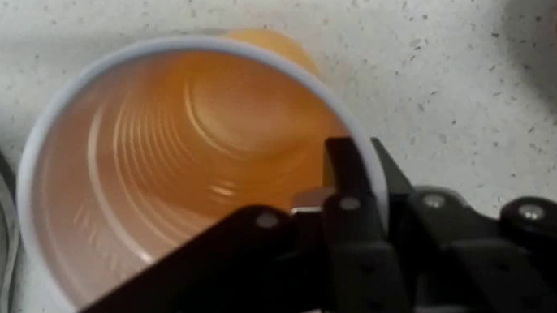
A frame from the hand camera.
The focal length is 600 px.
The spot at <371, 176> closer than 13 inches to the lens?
yep
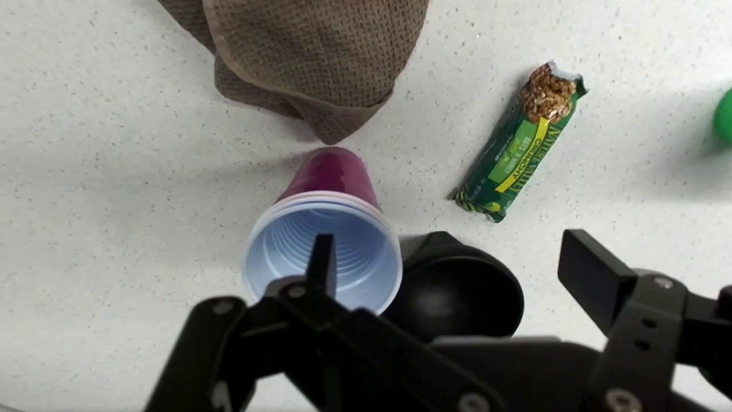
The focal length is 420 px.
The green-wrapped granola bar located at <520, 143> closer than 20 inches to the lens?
yep
